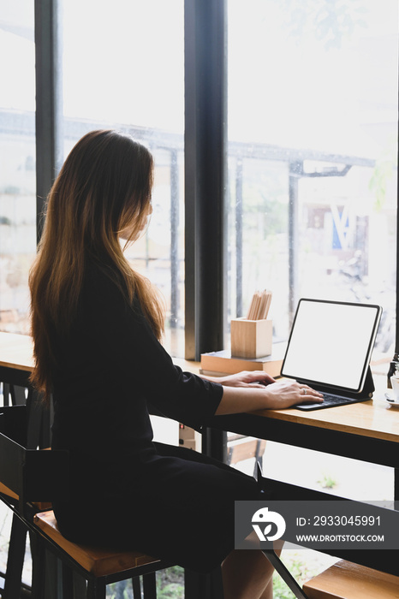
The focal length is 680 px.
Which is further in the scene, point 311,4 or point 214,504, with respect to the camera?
point 311,4

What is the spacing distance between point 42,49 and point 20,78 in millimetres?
289

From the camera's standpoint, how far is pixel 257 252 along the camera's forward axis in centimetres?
252

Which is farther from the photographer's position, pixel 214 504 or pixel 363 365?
pixel 363 365

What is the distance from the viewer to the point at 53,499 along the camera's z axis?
1.53 meters

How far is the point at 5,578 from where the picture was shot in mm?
2041

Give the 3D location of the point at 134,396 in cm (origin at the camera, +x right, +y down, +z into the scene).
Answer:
(-15, 23, 158)

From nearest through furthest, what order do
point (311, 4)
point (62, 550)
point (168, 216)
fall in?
point (62, 550) < point (311, 4) < point (168, 216)

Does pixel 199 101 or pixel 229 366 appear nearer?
pixel 229 366

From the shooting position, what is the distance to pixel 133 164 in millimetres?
1642

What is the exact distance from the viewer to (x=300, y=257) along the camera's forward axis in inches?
94.1

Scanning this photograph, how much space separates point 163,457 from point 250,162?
130 cm

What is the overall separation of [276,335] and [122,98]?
1302 mm

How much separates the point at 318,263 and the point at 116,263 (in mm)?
953

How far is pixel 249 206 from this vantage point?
8.32 ft

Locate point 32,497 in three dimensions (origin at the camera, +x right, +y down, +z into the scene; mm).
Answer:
(-366, 436, 1489)

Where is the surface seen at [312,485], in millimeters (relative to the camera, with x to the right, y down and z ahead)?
(381, 630, 2289)

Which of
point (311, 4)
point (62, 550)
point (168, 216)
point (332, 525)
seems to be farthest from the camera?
point (168, 216)

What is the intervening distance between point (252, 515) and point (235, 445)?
34.9 inches

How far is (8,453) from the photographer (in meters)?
1.52

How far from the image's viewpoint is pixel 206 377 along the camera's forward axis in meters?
2.11

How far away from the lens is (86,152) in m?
1.64

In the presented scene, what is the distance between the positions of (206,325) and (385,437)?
3.94 ft
